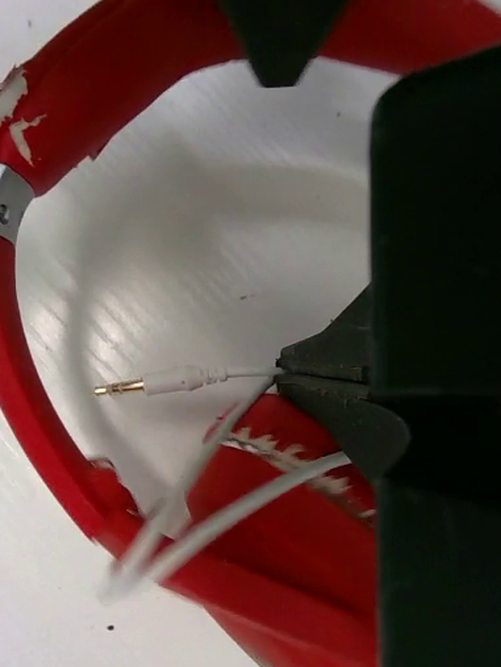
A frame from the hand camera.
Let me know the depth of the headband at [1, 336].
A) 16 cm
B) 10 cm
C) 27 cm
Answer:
B) 10 cm
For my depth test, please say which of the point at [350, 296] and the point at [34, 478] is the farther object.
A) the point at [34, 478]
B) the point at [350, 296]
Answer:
B) the point at [350, 296]
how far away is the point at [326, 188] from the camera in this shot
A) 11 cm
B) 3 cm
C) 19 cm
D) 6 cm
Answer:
C) 19 cm
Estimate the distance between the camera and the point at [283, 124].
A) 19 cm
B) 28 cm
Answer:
A) 19 cm
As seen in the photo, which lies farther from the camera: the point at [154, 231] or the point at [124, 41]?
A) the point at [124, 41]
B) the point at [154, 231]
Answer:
B) the point at [154, 231]
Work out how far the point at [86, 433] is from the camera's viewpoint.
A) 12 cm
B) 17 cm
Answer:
B) 17 cm
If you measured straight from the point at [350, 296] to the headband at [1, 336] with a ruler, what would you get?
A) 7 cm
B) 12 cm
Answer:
B) 12 cm
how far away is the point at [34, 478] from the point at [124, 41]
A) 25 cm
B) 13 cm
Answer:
B) 13 cm
